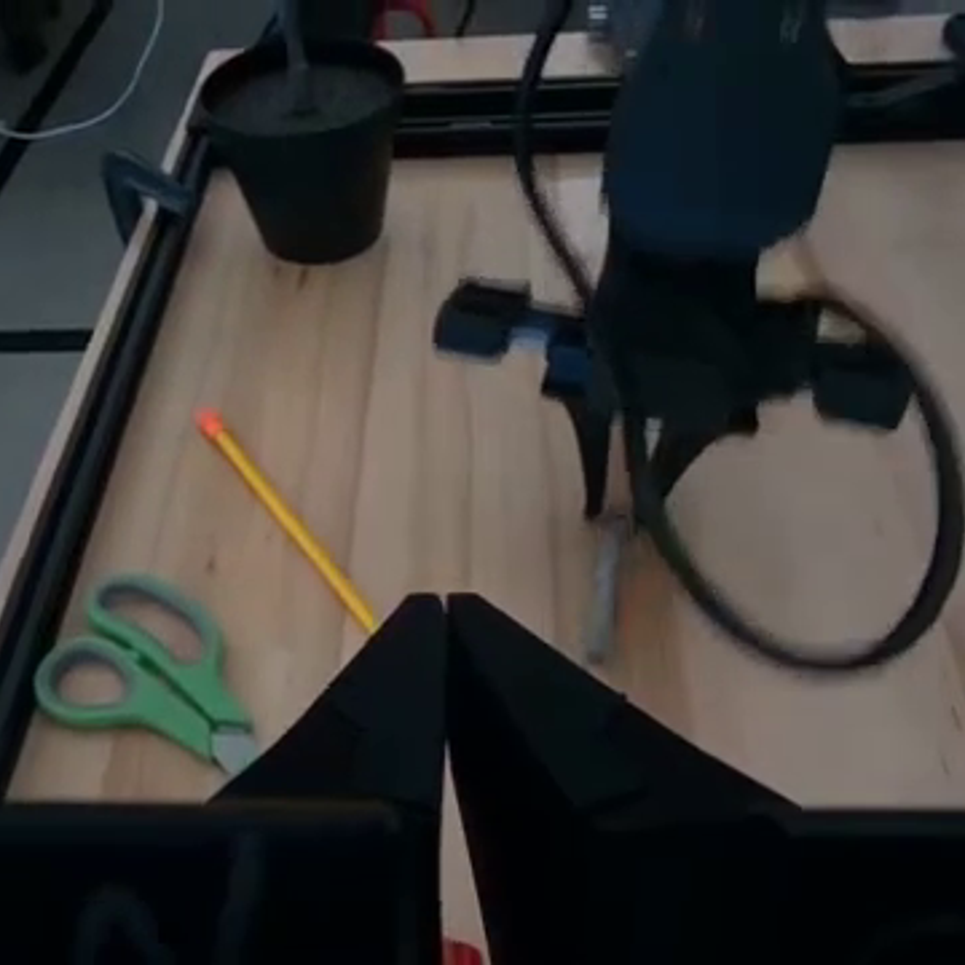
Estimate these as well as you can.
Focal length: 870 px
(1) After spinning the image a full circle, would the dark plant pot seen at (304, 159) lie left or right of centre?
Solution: left
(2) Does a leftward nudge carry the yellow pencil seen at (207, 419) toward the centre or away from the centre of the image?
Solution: away from the centre
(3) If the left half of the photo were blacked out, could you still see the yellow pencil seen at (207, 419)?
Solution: no
